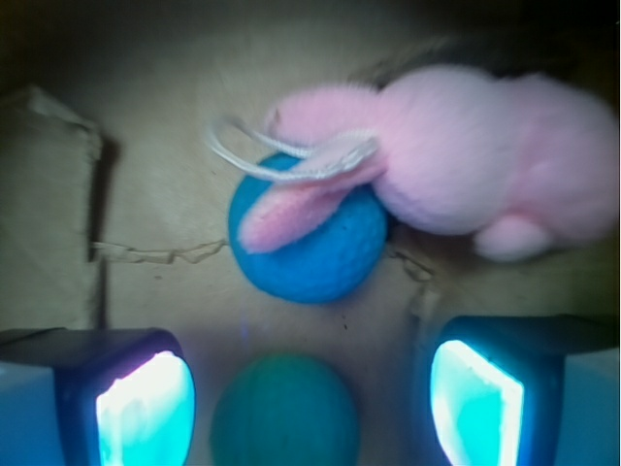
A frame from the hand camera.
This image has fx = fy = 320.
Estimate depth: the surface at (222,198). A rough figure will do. 11 centimeters
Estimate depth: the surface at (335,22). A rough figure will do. 10 centimeters
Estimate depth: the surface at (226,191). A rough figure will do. 11 centimeters
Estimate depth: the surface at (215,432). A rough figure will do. 8 centimeters
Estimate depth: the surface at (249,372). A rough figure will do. 9 centimeters
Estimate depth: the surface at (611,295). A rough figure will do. 9 centimeters
